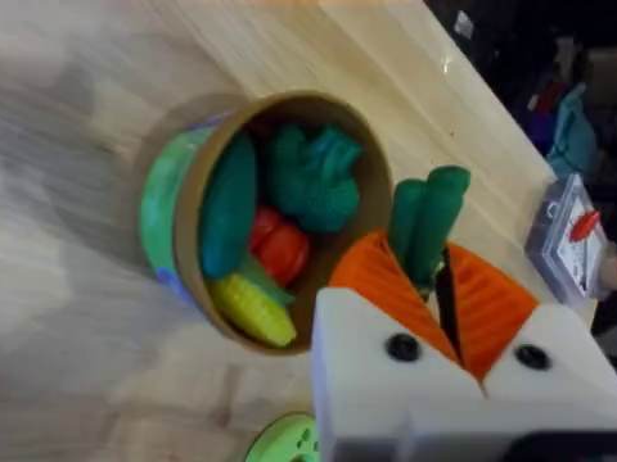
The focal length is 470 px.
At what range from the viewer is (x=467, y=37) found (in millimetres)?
1754

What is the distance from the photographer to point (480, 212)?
556 millimetres

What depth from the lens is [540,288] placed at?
0.693 meters

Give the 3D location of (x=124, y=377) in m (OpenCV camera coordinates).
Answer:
(-0.114, 0.091, 0.287)

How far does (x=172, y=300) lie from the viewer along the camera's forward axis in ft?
0.999

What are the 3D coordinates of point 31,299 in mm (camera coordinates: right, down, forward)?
(-149, 37, 249)

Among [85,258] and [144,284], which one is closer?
[85,258]

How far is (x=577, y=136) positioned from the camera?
2136mm

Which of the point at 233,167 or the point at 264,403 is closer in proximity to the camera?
the point at 233,167

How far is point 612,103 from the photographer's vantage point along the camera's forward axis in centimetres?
225.5

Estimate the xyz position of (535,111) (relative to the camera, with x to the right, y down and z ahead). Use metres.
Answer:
(0.977, -0.517, 2.036)

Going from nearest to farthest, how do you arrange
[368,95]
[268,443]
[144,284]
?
[144,284] → [268,443] → [368,95]

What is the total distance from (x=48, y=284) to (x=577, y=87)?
234.7 centimetres

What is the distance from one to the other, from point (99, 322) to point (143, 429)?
8.0cm

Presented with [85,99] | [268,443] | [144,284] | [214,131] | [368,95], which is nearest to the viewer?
[214,131]

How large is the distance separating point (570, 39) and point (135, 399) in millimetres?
2414

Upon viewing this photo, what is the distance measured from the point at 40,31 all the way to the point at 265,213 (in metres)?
0.150

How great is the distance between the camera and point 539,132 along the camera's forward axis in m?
2.013

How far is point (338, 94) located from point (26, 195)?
24.2cm

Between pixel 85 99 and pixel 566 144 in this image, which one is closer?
pixel 85 99

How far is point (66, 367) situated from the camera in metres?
0.264

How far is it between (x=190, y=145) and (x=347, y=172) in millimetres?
88

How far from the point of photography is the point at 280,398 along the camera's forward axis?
0.376 metres
